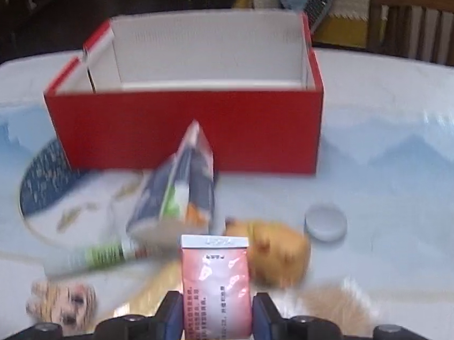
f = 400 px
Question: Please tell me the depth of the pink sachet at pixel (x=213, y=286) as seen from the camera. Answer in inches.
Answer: 5.9

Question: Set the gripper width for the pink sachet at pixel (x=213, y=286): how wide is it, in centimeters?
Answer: 2.6

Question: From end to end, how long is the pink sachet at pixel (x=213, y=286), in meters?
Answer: 0.040

